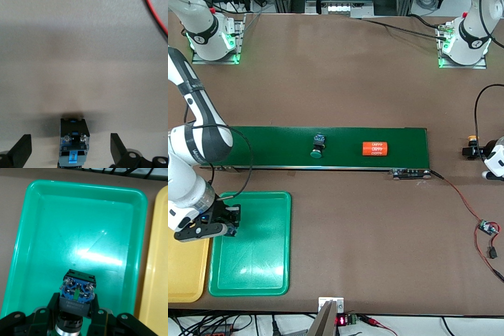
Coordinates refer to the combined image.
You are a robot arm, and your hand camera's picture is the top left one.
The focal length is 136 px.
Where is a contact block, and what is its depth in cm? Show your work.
Location: (73, 143)
Edges: (59, 142), (89, 144)
Span in the image = sqrt((89 - 59)**2 + (144 - 142)**2) = 30 px
Physical span ~ 3.0 cm
Depth = focal length * physical span / span in the image = 136 * 3.0 / 30 = 13.6 cm
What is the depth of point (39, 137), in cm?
16.8
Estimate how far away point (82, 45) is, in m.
0.13
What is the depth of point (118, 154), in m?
0.12
